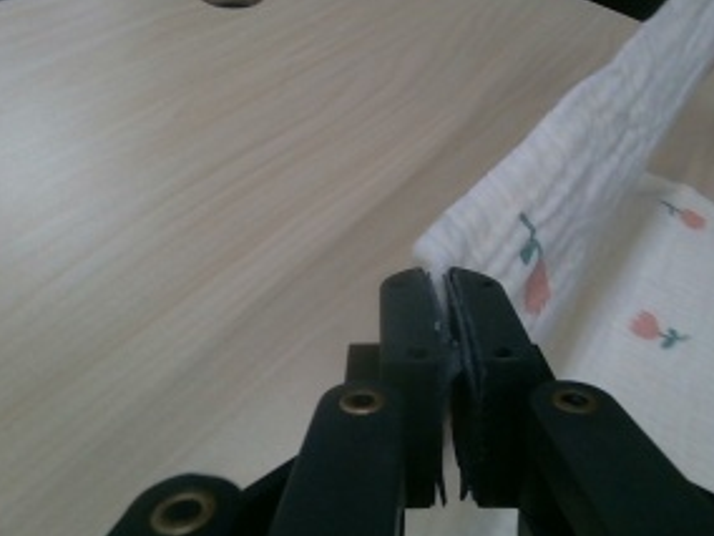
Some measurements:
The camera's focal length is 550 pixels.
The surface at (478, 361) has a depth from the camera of 7.9 centimetres.
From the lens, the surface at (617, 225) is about 29.8 centimetres away.
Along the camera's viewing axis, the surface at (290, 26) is 40.6 centimetres out.
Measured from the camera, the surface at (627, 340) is 24.6 centimetres away.
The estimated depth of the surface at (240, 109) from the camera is 33.4 centimetres.
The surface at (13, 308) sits 22.9 centimetres from the camera.
